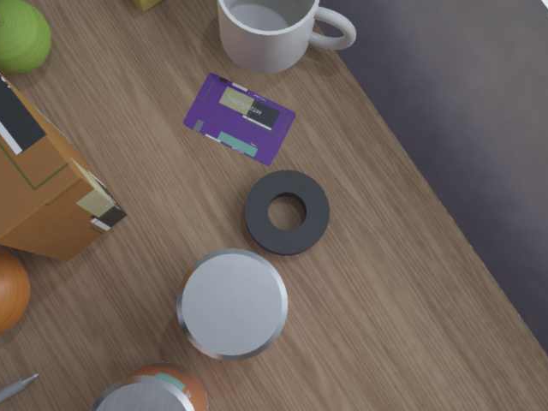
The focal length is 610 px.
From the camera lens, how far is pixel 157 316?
50.7cm

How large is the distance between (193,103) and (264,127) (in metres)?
0.065

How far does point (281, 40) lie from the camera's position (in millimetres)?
482

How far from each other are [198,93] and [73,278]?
19.2 centimetres

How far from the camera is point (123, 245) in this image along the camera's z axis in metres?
0.515

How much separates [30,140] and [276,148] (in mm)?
225

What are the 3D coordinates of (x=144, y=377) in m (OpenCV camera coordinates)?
(-0.084, 0.111, 0.396)

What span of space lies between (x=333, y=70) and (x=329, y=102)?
0.097 ft

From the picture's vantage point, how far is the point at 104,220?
48.2 cm

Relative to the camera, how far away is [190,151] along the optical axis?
53.1 cm

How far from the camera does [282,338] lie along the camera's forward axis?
509mm

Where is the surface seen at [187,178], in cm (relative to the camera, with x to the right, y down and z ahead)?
(-7.4, -2.3, 52.7)

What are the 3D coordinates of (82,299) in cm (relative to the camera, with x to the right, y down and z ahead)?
(-15.9, 7.8, 50.6)

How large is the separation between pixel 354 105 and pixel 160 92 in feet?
0.563

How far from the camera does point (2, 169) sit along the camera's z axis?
36.4cm

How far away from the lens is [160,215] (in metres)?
0.521

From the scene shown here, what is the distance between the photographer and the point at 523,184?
51.0 centimetres
